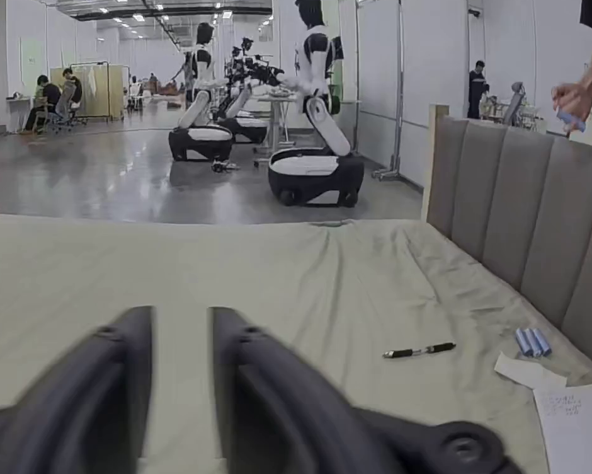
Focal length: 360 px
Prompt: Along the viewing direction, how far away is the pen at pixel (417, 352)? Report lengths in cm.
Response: Approximately 61.0 centimeters.

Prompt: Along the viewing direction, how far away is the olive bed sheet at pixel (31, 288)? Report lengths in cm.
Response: Approximately 61.4 centimeters.

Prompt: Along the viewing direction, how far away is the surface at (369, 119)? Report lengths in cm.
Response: Approximately 395.1 centimeters.

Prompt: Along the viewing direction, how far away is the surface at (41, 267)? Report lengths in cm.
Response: Approximately 69.8 centimeters.

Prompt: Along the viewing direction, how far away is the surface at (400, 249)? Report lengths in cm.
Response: Approximately 99.0 centimeters.

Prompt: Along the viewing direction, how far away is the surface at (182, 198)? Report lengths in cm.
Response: Approximately 273.2 centimeters.

